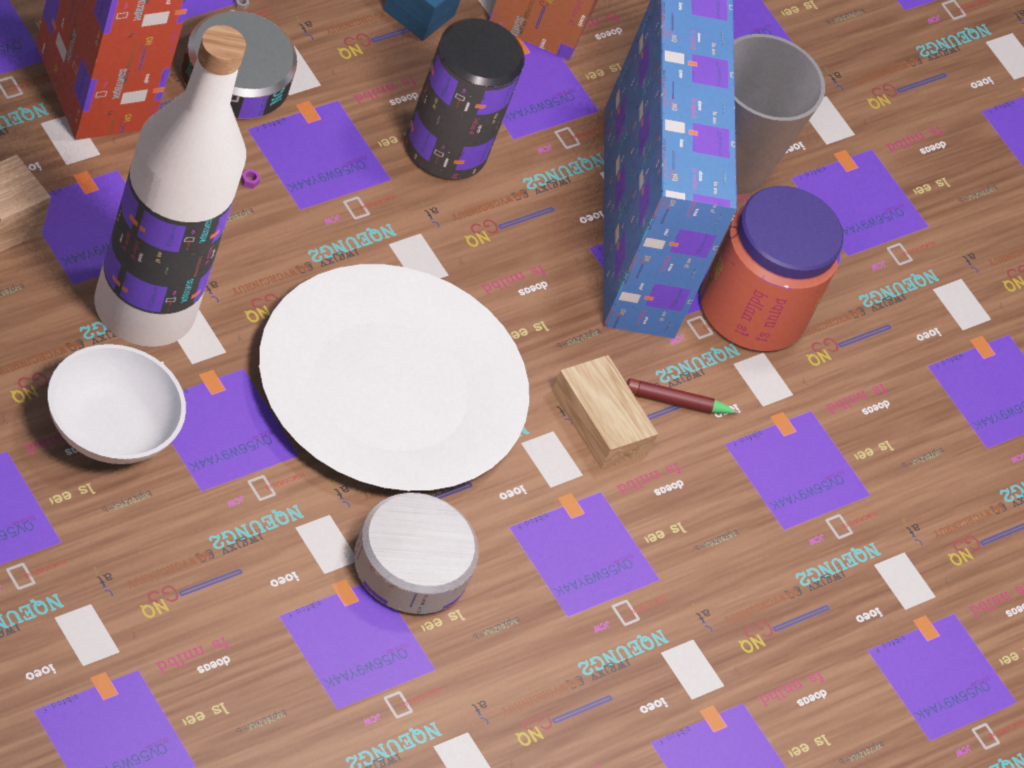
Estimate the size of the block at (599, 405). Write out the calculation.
True span ≈ 8.1 cm
Edge pixels: (575, 366), (633, 458)
Span in the image = √((633 - 575)² + (458 - 366)²) = 109 px
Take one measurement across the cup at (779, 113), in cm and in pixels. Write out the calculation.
True span ≈ 6.1 cm
Edge pixels: (735, 113), (813, 113)
Span in the image = 813 - 735 = 78 px
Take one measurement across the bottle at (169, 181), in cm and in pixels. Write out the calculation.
True span ≈ 7.5 cm
Edge pixels: (129, 170), (233, 199)
Span in the image = √((233 - 129)² + (199 - 170)²) = 108 px
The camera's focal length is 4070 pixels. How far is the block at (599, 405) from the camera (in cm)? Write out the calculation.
Distance = focal length × true span / span in the image = 4070 × 8.1 / 109 = 302.4 cm
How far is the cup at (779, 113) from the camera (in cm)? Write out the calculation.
Distance = focal length × true span / span in the image = 4070 × 6.1 / 78 = 318.3 cm
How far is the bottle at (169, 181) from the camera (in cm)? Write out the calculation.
Distance = focal length × true span / span in the image = 4070 × 7.5 / 108 = 282.6 cm
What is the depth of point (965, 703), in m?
2.964
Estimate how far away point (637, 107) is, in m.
3.090
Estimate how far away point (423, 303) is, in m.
3.039
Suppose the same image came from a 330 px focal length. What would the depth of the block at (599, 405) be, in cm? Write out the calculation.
Distance = focal length × true span / span in the image = 330 × 8.1 / 109 = 24.5 cm
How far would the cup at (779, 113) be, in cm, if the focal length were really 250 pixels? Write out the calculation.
Distance = focal length × true span / span in the image = 250 × 6.1 / 78 = 19.6 cm
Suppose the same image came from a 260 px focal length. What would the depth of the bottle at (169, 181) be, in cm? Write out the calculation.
Distance = focal length × true span / span in the image = 260 × 7.5 / 108 = 18.1 cm
